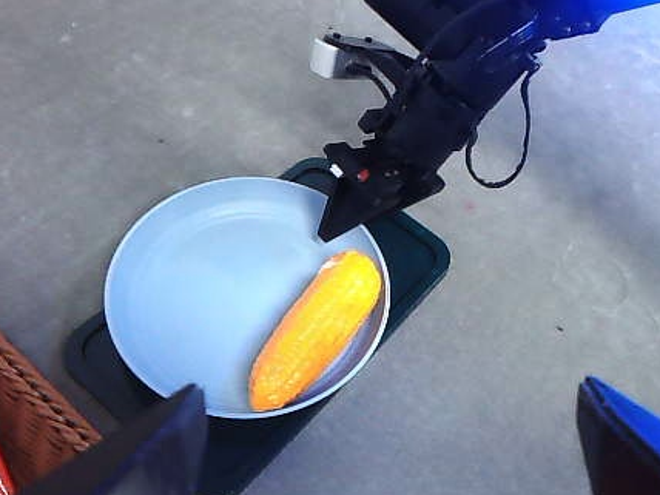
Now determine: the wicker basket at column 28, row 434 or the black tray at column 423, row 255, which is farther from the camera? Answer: The black tray
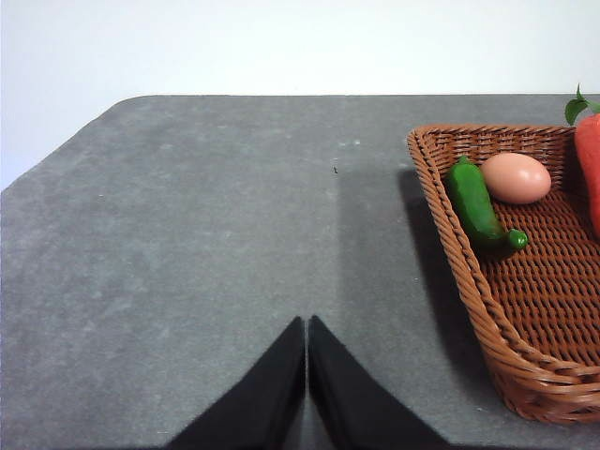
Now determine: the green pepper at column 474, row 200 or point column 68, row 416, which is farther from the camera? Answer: The green pepper at column 474, row 200
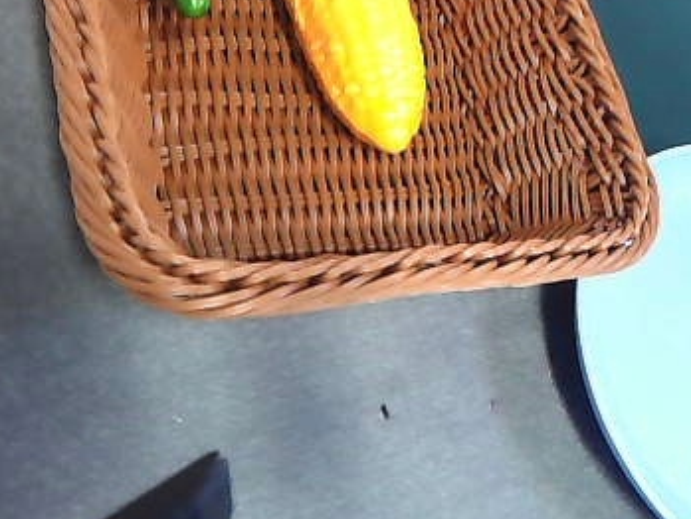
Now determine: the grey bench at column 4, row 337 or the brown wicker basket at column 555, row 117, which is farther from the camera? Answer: The brown wicker basket
